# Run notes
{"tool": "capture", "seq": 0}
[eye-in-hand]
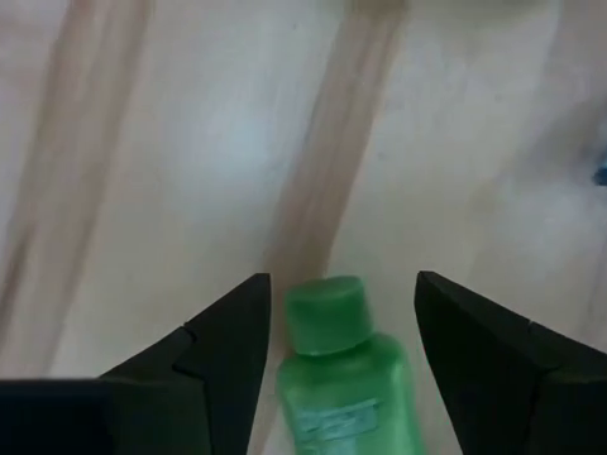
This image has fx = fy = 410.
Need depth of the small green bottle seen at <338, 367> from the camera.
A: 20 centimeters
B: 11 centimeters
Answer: B
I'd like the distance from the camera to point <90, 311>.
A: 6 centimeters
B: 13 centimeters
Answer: B
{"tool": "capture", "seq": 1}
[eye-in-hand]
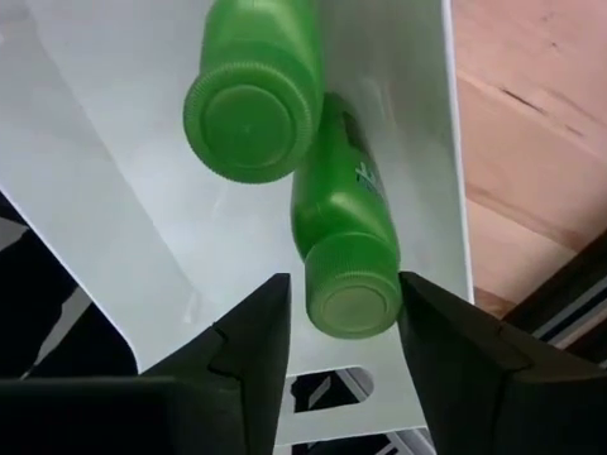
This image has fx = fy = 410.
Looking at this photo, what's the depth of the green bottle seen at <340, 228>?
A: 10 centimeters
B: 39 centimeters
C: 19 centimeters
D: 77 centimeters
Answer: A
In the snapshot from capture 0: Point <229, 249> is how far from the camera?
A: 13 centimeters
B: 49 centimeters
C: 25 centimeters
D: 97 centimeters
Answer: A
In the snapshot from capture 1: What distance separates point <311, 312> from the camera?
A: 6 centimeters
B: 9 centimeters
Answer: B
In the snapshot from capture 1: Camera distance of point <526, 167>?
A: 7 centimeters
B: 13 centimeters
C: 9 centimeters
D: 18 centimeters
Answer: D
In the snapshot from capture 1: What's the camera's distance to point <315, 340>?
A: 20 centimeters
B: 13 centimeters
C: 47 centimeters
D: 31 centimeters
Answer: A
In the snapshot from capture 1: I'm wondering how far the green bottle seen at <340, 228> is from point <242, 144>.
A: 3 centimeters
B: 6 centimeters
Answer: A
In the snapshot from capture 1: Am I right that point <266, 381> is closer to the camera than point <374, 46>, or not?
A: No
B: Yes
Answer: B
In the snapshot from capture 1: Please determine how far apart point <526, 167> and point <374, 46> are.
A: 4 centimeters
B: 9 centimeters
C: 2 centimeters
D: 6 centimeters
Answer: B
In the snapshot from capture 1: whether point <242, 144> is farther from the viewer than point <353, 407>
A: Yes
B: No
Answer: B
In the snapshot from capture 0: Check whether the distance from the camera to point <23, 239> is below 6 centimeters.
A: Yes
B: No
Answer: B
